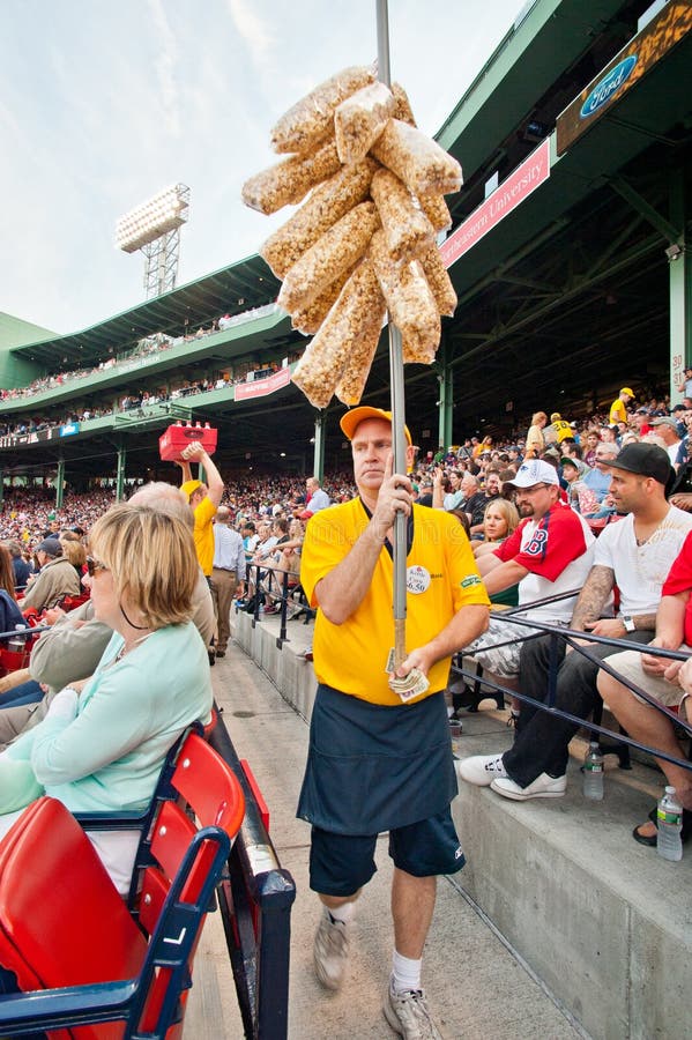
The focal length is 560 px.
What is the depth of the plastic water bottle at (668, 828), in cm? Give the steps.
Endpoints: (669, 786), (669, 861)
True size ≈ 26.0 cm
Size in pixels = 861 - 786 = 75 px
Distance from the camera = focal length * true size / size in pixels = 560 * 26.0 / 75 = 194.1 cm
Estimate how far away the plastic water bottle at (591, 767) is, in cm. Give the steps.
Endpoints: (592, 741), (595, 801)
True size ≈ 25.8 cm
Size in pixels = sqrt((595 - 592)^2 + (801 - 741)^2) = 60 px
Distance from the camera = focal length * true size / size in pixels = 560 * 25.8 / 60 = 240.8 cm
